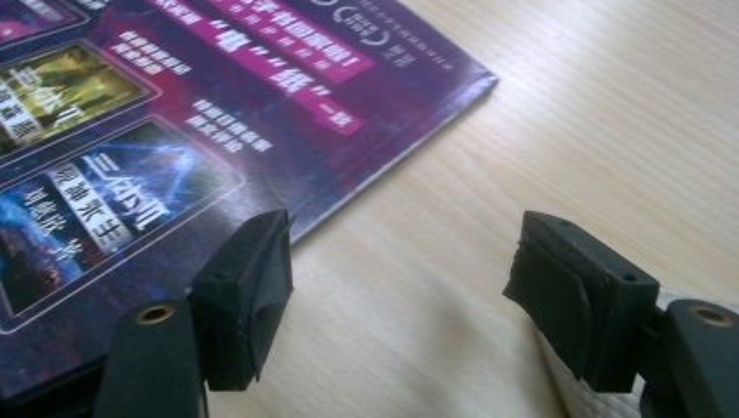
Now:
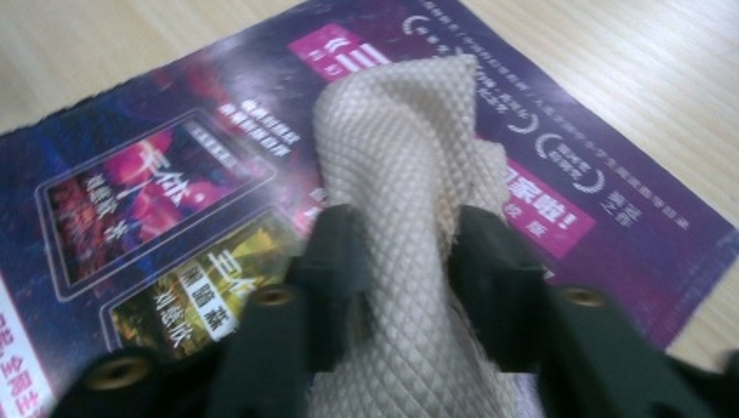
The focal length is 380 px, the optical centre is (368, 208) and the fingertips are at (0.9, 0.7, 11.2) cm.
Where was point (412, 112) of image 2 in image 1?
out of view
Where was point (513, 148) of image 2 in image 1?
[313, 15]
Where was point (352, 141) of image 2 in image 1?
out of view
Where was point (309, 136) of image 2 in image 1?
out of view
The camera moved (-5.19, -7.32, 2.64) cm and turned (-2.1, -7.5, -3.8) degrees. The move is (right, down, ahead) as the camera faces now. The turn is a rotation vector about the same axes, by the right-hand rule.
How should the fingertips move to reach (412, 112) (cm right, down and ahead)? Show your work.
In image 1: out of view, so can't triangulate
Estimated depth ~ 11.7 cm
Right of the camera = (x - centre x) * depth / focal length = (412 - 368) * 11.7 / 380 = 1.4 cm
Down from the camera = (y - centre y) * depth / focal length = (112 - 208) * 11.7 / 380 = -3.0 cm
Offset = (right, down, depth) - fingertips = (1.4, -3.0, 11.7) - (0.9, 0.7, 11.2) = (0.5, -3.7, 0.5) cm
Between the fingers? no
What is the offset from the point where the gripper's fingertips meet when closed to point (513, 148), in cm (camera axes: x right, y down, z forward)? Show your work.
In image 1: (313, 15)
Lens distortion: small
Corrected for the turn = (313, 15) rotated by (2.1, 7.5, 3.8) degrees = (376, -3)
Disparity in y = -3 - 148 = -151 px
Pixels from centre = -3 - 208 = -211 px
Depth = (focal length * move down - pixels from centre * move ahead) / disparity = (380 * (-7.32) - (-211) * 2.64) / (-151) = (-2781.6 - (-557.04)) / (-151) = -2224.56 / (-151) = 14.7 cm
Right of the camera = (x - centre x) * depth / focal length = (513 - 368) * 14.7 / 380 = 5.6 cm
Down from the camera = (y - centre y) * depth / focal length = (148 - 208) * 14.7 / 380 = -2.3 cm
Offset = (right, down, depth) - fingertips = (5.6, -2.3, 14.7) - (0.9, 0.7, 11.2) = (4.7, -3.0, 3.5) cm
Between the fingers? no
